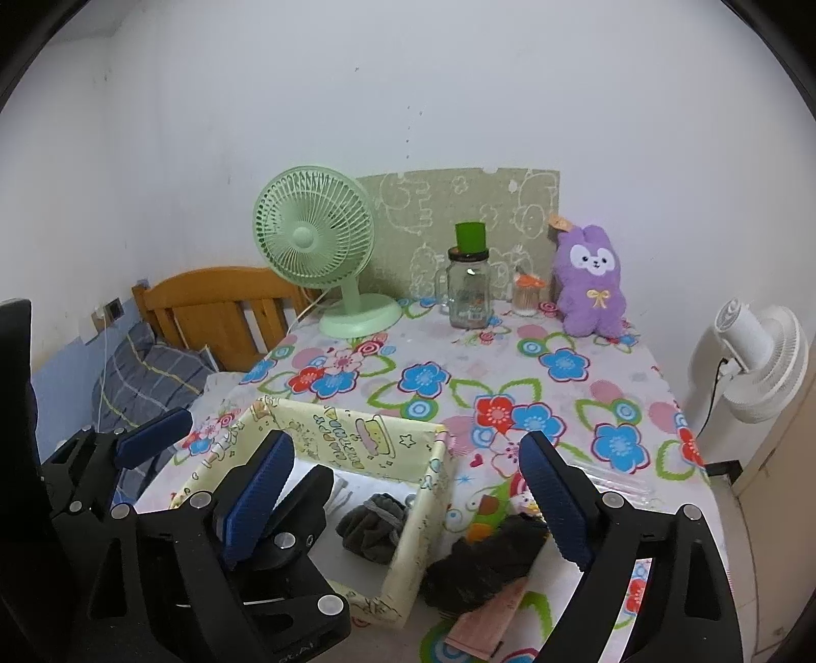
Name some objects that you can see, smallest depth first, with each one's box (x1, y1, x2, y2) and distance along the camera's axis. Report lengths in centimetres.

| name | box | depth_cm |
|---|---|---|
| black cloth | [421, 515, 549, 615] | 17.8 |
| black cloth | [336, 494, 406, 564] | 22.4 |
| green desk fan | [253, 166, 401, 338] | 43.9 |
| purple plush toy | [554, 225, 626, 338] | 47.3 |
| glass mason jar | [435, 247, 492, 329] | 52.2 |
| wooden headboard | [132, 267, 308, 371] | 90.7 |

